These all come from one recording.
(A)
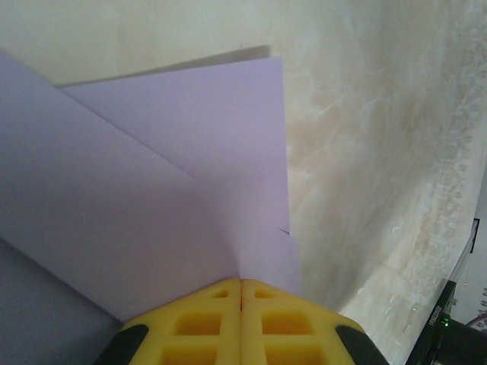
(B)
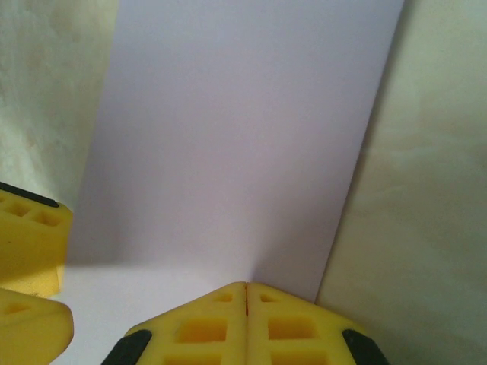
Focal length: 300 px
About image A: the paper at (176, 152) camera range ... 6.9 cm.
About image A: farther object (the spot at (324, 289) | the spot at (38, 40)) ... The spot at (324, 289).
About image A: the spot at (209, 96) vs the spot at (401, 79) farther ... The spot at (401, 79).
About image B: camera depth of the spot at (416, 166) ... 6.2 cm.
